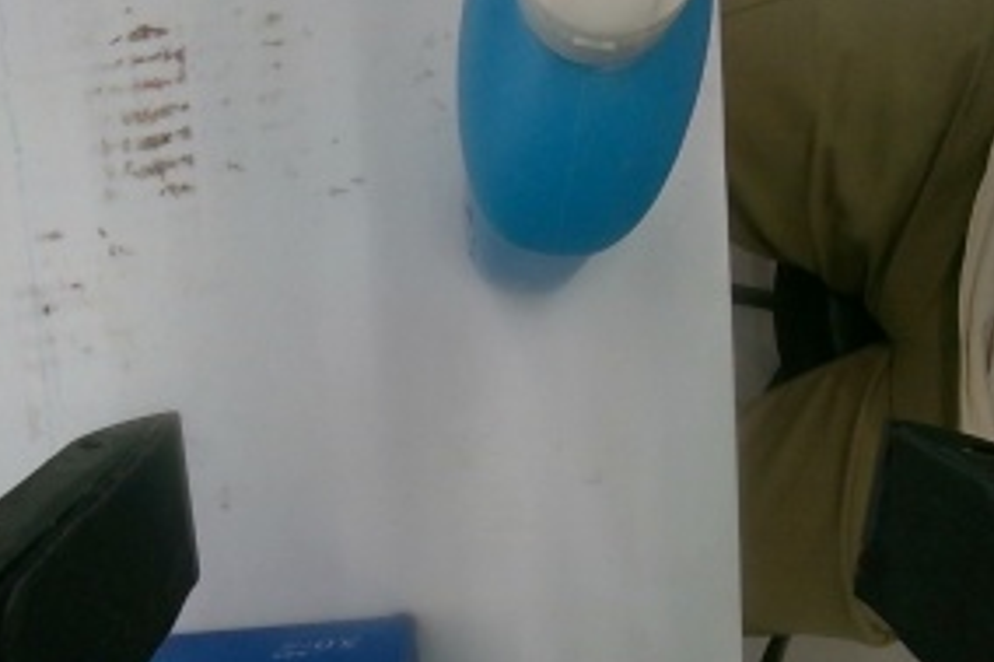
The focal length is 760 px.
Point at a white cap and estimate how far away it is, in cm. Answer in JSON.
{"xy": [600, 19], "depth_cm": 13.0}
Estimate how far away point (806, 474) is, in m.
0.449
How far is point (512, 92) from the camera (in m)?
0.148
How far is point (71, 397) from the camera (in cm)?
33.3
